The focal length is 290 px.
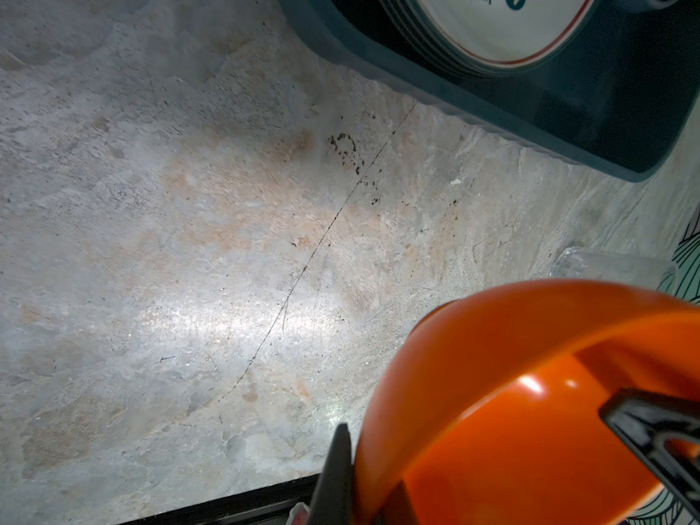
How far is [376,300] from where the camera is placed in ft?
0.84

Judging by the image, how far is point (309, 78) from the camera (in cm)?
18.5

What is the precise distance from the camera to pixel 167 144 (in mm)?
165

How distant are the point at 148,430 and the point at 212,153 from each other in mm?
183

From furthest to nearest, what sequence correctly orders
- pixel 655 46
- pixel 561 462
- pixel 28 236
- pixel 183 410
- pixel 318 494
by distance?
pixel 655 46, pixel 183 410, pixel 28 236, pixel 561 462, pixel 318 494

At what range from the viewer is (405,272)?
26.1 centimetres

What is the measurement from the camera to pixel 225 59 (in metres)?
0.17

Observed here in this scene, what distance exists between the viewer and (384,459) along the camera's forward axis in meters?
0.06

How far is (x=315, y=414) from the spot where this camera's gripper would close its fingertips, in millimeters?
192

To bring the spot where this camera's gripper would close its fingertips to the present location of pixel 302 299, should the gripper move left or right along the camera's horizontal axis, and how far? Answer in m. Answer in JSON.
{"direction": "left", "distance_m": 0.037}

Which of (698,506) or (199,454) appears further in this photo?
(199,454)

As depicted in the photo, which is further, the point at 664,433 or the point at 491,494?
the point at 491,494

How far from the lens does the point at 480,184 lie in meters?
0.27

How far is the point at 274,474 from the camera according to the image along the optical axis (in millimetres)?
267

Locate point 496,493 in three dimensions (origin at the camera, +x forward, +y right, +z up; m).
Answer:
(0.116, 0.060, -0.088)

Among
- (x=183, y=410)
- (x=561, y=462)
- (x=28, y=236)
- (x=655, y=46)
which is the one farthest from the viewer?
(x=655, y=46)

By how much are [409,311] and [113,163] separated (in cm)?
23.4

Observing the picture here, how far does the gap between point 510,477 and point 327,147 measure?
193 millimetres

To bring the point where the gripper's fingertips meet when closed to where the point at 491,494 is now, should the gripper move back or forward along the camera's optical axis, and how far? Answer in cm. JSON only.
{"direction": "forward", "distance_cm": 2.3}

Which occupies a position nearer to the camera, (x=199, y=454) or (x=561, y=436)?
(x=561, y=436)

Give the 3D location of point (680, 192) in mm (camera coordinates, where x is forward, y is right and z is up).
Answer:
(437, 502, 100)

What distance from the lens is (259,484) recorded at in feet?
0.86

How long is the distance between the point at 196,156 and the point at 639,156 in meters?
0.36

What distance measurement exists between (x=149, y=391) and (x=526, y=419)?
0.22 meters

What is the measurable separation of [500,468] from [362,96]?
0.21 m

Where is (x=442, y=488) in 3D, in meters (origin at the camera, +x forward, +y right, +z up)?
(0.115, 0.037, -0.085)

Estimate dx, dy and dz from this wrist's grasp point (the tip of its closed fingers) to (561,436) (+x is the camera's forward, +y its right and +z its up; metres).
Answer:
(0.017, 0.081, -0.010)
